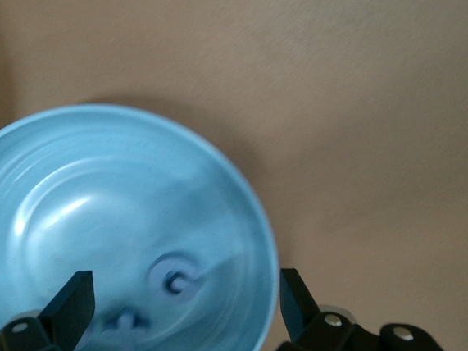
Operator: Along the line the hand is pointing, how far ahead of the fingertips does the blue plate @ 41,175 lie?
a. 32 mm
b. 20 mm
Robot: a
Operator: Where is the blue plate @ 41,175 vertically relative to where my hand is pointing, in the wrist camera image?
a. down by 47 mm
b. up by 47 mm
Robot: b
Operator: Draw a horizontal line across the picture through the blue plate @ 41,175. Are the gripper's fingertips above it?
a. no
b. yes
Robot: a
